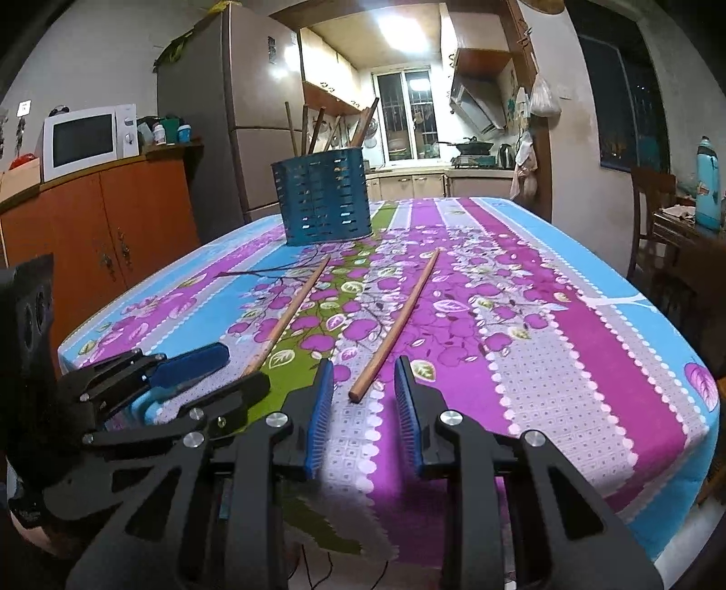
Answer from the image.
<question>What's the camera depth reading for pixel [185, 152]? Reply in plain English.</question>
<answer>Measured from the camera, pixel [185, 152] is 88.8 centimetres away.</answer>
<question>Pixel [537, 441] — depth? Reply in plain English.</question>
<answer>Pixel [537, 441] sits 6.4 centimetres from the camera.</answer>
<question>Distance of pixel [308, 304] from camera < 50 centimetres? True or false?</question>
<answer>true</answer>
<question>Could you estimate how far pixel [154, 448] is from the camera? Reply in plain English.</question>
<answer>The distance between the lens and pixel [154, 448] is 7.7 centimetres.</answer>
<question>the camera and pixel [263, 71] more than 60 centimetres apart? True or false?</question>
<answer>true</answer>
